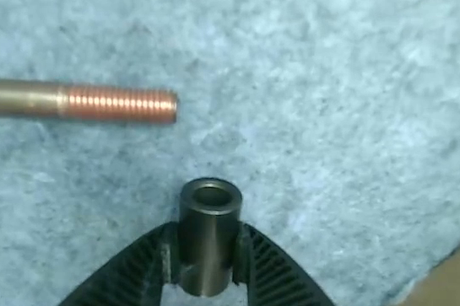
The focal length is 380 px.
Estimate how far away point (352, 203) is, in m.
0.119
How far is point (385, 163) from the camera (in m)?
0.112
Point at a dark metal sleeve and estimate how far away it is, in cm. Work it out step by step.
Position in the image: (208, 232)
Opposite edges: (202, 295), (213, 178)
Size in pixels = √((213 − 202)² + (295 − 178)²) = 118 px
Real size ≈ 3.6 cm
Distance from the camera = focal length × real size / size in pixels = 380 × 3.6 / 118 = 11.6 cm
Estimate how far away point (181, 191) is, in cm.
11.2
